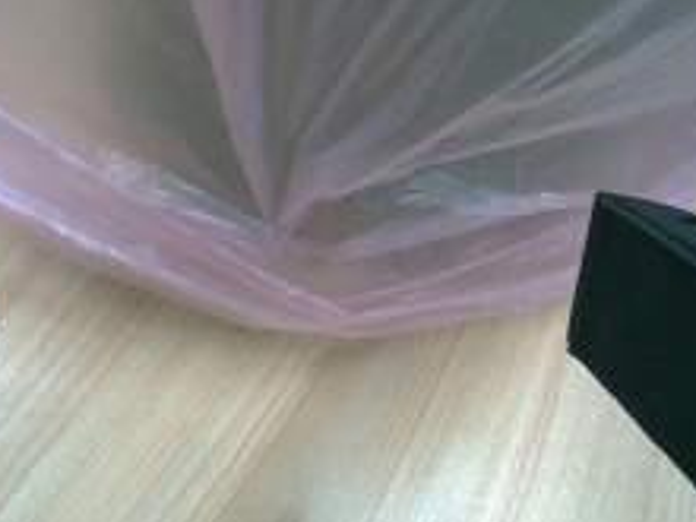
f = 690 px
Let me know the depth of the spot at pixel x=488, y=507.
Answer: It's about 16.3 cm away.
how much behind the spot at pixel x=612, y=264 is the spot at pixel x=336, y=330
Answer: Looks like 6.8 cm.
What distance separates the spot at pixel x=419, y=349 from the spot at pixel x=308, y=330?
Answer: 3.3 cm or so.
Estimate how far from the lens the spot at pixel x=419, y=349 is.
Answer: Estimated at 18.2 cm.
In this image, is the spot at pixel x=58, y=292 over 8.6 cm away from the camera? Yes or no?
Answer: Yes
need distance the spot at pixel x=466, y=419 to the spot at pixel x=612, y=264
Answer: Straight line: 8.4 cm.
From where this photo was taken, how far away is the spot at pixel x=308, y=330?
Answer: It's about 16.5 cm away.
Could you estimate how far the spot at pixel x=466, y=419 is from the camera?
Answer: It's 17.5 cm away.
